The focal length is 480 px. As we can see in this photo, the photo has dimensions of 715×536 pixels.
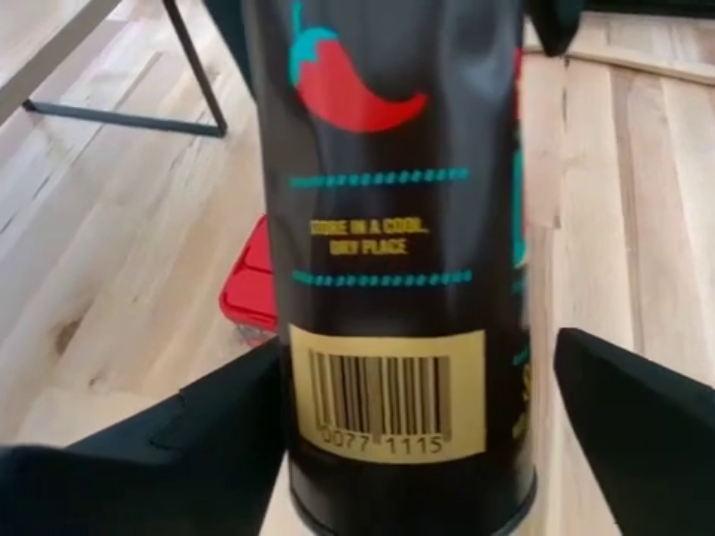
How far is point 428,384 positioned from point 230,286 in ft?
0.596

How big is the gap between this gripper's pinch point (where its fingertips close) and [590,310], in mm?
238

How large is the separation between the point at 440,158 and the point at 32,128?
502mm

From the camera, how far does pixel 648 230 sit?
0.334 meters

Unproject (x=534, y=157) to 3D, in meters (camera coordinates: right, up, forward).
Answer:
(0.143, 0.090, 0.382)

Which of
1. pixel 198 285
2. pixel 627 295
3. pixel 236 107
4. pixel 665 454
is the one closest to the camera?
pixel 665 454

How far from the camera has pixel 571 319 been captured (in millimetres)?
302

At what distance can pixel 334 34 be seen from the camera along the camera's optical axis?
67mm

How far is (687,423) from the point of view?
2.41 inches

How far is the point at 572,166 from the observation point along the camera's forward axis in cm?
37.2

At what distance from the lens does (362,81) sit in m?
0.067

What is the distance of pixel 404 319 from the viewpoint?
0.235 ft

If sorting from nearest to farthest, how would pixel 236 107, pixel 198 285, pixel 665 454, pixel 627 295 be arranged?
pixel 665 454 → pixel 627 295 → pixel 198 285 → pixel 236 107

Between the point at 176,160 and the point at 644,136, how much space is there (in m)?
0.390

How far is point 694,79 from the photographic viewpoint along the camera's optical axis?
0.415 m

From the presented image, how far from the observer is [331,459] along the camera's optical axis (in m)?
0.080

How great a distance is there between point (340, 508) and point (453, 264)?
0.151 ft

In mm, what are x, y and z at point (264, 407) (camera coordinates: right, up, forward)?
(-16, -25, 86)

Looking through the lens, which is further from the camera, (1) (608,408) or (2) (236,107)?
(2) (236,107)

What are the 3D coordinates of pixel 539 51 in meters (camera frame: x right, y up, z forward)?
(0.176, 0.209, 0.454)

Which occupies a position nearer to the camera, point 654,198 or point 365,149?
point 365,149

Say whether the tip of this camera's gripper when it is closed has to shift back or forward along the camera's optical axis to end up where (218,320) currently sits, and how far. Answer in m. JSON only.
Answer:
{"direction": "forward", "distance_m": 0.216}

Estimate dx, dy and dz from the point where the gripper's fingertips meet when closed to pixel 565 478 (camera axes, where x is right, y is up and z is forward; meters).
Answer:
(0.095, -0.094, 0.143)

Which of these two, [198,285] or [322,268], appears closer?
[322,268]

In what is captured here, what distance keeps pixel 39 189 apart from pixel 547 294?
1.325 ft

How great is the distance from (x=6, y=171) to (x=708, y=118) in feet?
1.958

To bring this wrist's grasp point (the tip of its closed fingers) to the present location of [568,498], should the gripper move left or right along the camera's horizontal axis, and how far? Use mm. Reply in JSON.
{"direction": "right", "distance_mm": 94}
